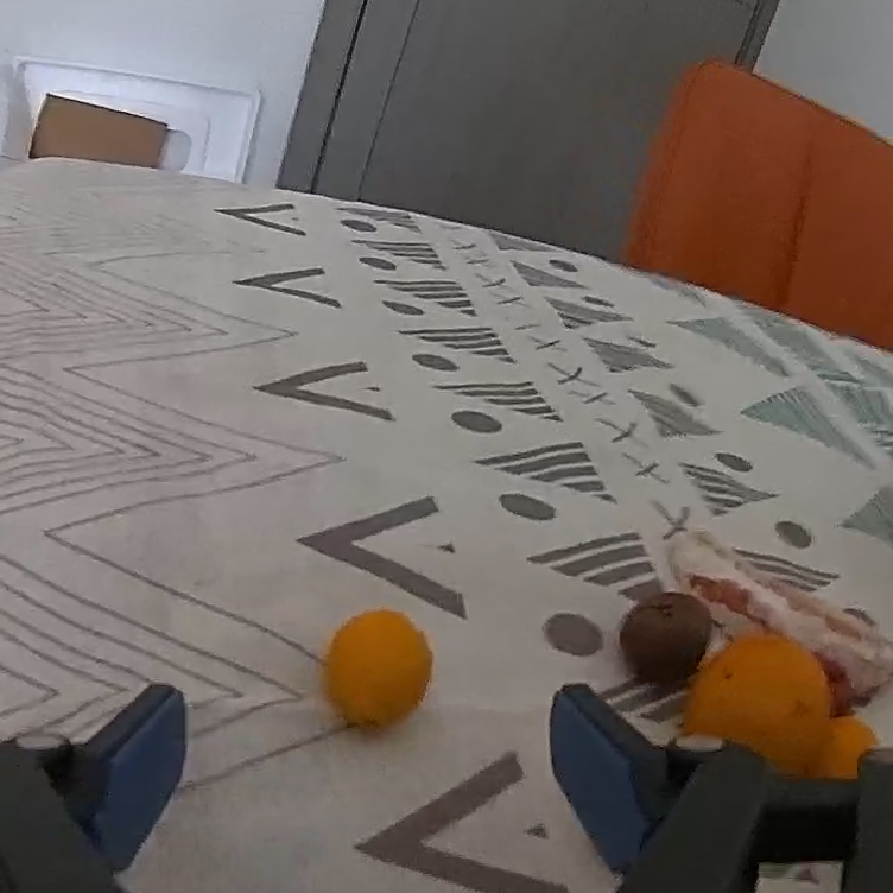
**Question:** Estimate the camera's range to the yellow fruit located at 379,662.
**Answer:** Maybe 184 mm.

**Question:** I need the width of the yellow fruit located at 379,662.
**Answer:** About 23 mm, judging by the image.

